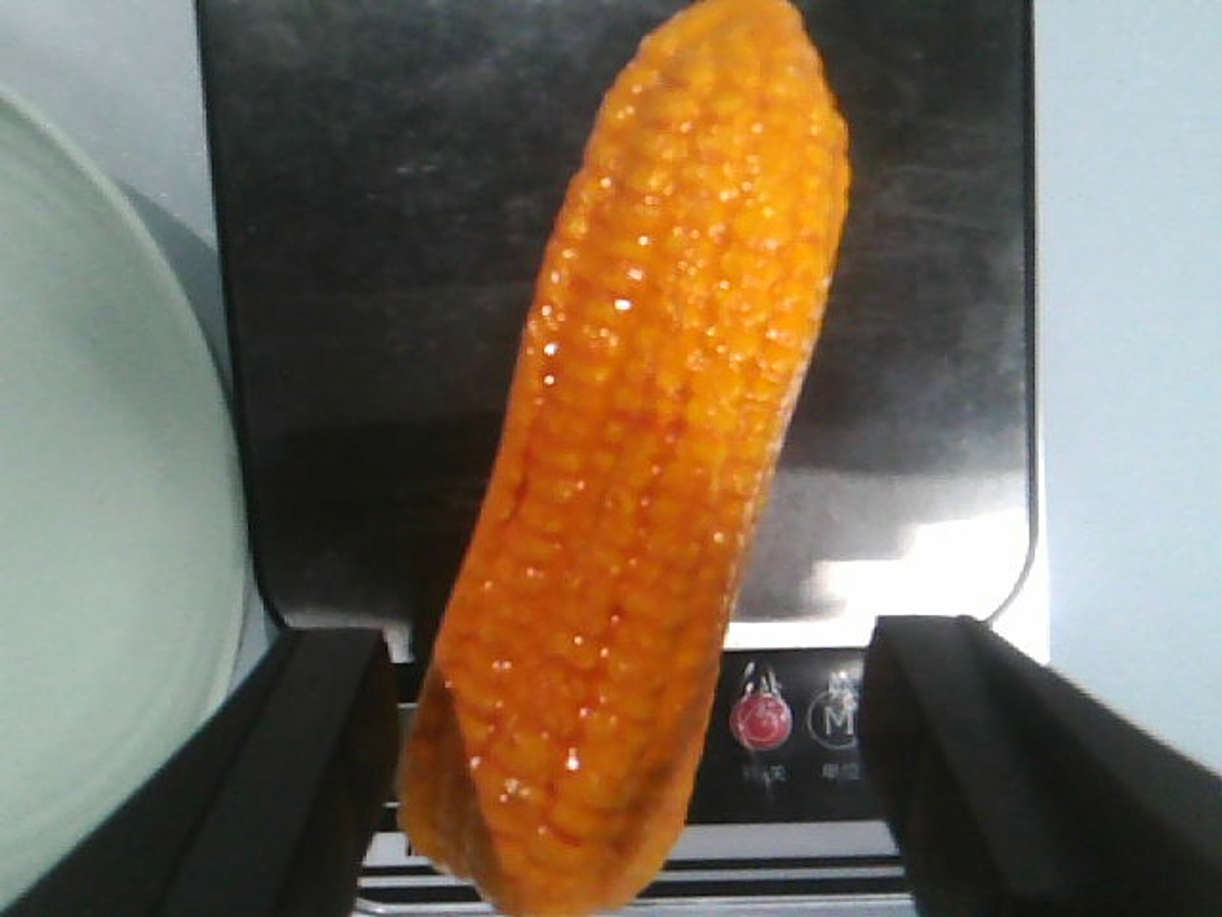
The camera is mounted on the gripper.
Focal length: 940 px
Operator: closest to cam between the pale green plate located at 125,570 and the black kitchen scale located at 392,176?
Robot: I'd say the black kitchen scale.
